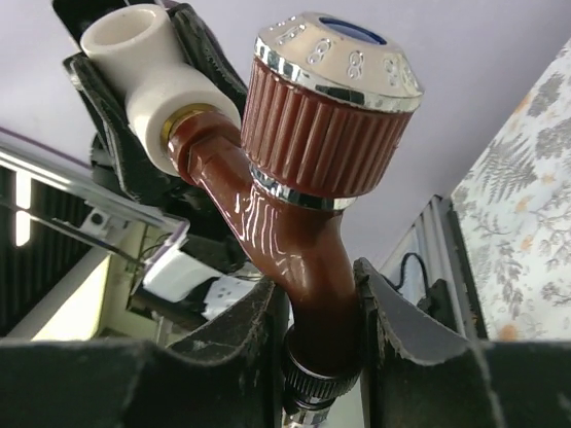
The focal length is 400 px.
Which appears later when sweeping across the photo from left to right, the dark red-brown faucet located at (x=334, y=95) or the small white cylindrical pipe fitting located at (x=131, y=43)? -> the dark red-brown faucet
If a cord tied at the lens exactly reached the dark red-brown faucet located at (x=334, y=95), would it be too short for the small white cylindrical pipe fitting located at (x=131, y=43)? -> yes
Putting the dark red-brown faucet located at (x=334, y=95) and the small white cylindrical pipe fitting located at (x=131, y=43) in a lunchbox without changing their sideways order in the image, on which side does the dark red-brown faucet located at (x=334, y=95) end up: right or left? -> right
